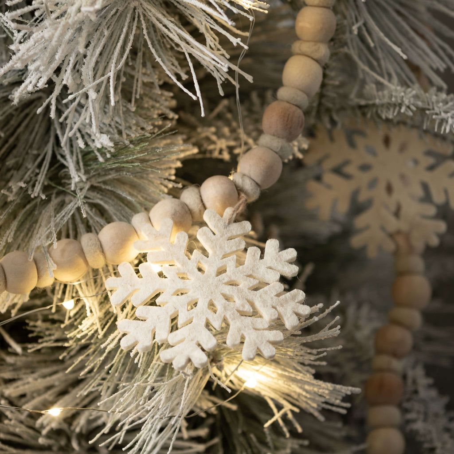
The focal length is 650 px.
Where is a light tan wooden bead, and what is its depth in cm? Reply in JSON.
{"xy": [303, 74], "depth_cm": 32.9}
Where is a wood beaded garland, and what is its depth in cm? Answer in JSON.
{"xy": [118, 242], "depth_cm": 30.4}
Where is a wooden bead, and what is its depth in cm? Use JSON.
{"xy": [261, 166], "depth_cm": 31.8}
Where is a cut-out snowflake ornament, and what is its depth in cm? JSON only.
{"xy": [207, 292], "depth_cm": 28.4}
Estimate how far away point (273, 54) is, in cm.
42.7
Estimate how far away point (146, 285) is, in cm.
28.7
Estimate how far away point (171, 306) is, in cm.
28.2
